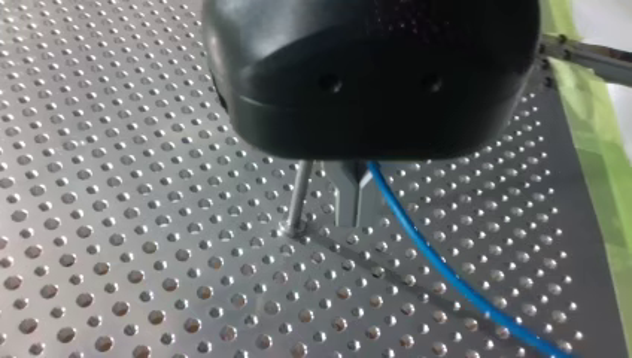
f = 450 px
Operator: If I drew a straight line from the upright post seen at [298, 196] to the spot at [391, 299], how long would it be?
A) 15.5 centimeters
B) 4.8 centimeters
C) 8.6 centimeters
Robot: C)
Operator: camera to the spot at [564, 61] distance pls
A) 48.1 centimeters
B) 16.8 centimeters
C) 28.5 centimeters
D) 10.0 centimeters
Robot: A)
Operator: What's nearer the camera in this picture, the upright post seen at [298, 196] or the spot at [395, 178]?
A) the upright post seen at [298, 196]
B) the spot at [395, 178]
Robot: A)
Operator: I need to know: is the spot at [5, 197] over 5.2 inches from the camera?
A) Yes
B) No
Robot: A)
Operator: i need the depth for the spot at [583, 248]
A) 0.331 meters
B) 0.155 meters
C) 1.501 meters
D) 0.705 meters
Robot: A)
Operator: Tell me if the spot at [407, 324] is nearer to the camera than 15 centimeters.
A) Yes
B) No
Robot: B)
